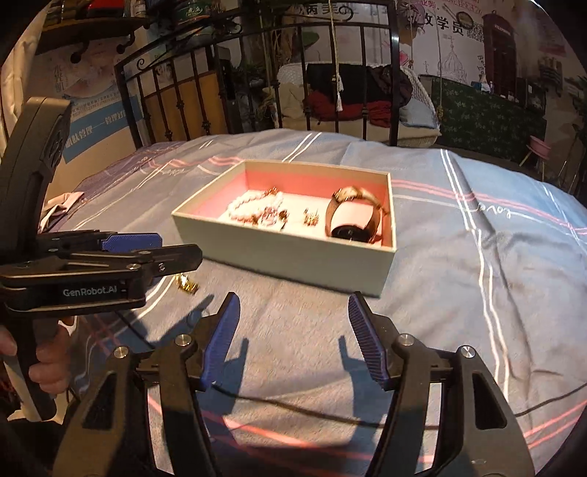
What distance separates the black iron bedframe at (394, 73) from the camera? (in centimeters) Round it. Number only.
62

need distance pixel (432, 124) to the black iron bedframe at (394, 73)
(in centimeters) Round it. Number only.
70

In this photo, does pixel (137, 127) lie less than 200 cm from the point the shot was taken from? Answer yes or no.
yes

